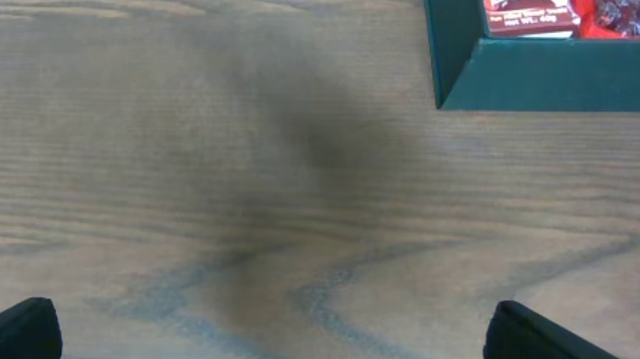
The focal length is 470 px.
Q: Estimate how far from the lens the point at (169, 195) is. [cm]
A: 29.8 cm
Q: Estimate how far from the lens the point at (576, 358) is. [cm]
A: 7.4 cm
Q: Estimate how far from the lens the point at (536, 17) is. [cm]
A: 29.5 cm
Q: Estimate how far from the lens the point at (287, 306) is. [cm]
A: 27.9 cm
Q: Estimate how far from the lens the point at (624, 35) is. [cm]
A: 31.3 cm
Q: Estimate how far from the lens the point at (53, 229) is. [cm]
A: 28.5 cm
Q: In this image, is the point at (86, 216) over 60 cm away from the camera?
A: nope
